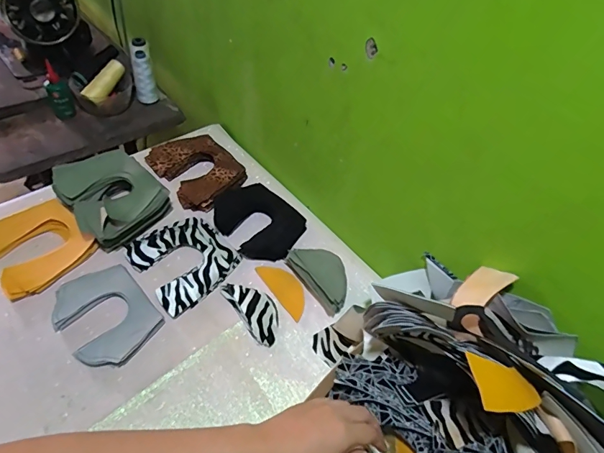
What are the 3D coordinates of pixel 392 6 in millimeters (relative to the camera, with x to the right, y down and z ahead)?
(105, -254, 476)

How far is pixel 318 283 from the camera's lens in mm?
652

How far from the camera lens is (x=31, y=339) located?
1.848ft

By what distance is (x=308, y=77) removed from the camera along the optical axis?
2.076ft

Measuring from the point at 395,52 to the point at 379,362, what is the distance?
374 mm

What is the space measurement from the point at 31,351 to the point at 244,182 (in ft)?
1.404

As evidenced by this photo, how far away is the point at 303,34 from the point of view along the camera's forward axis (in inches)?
23.73

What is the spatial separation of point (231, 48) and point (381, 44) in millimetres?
343

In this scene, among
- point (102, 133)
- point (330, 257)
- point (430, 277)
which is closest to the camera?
point (430, 277)

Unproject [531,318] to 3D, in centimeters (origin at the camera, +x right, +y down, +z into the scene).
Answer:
(27.2, 10.9, 48.7)

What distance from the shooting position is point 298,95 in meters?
0.670

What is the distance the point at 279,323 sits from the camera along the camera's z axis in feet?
2.050

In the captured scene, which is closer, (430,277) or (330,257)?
(430,277)

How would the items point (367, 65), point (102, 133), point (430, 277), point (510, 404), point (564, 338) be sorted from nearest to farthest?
point (510, 404) < point (564, 338) < point (367, 65) < point (430, 277) < point (102, 133)

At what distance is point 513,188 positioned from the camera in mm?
465

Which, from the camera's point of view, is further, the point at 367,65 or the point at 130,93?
the point at 130,93

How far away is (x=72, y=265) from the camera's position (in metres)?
0.642

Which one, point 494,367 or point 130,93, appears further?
point 130,93

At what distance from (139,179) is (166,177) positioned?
0.073 meters

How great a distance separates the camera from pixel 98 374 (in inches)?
21.66

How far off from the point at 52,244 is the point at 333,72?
525mm

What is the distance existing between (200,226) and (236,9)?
1.231 feet

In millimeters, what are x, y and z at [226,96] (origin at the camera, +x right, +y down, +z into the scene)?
(-153, -265, 841)
